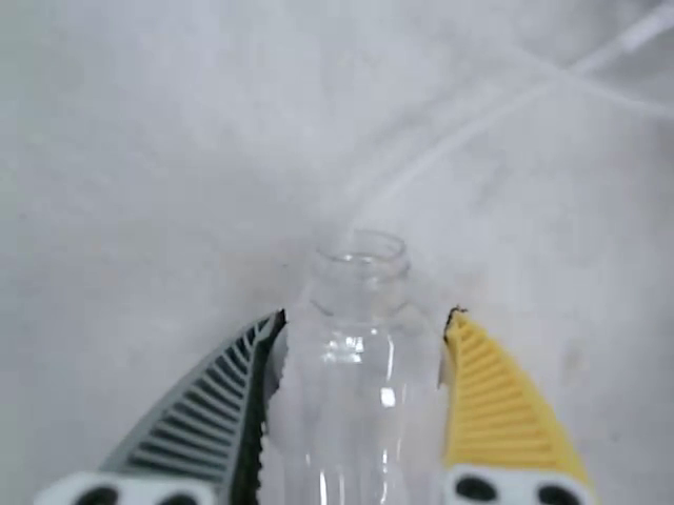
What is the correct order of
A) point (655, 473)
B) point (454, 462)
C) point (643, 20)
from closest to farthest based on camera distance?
point (454, 462) → point (643, 20) → point (655, 473)

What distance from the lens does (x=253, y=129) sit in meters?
0.13

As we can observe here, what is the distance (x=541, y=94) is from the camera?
0.408ft

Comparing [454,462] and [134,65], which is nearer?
[454,462]

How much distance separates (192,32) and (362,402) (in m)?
0.11

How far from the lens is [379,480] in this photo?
0.471ft

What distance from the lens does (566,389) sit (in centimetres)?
14.2

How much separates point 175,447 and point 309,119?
85mm

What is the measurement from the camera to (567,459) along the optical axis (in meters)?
0.09

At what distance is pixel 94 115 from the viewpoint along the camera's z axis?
13.0 cm

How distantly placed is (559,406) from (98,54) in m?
0.16

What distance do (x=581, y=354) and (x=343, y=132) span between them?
0.309 feet

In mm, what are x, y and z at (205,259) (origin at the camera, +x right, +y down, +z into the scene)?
(-38, 2, 138)

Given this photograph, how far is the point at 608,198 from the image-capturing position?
5.10 inches

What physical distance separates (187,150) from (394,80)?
5.9cm

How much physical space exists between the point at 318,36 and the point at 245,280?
6.9 centimetres

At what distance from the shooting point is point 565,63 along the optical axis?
0.12 m

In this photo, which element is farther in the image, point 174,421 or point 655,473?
point 655,473

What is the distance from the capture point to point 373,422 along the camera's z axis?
140mm

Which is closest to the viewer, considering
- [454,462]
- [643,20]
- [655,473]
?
[454,462]

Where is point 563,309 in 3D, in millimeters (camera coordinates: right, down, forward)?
(65, 16, 137)

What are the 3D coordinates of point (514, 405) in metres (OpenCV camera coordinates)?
(0.037, 0.032, 0.100)
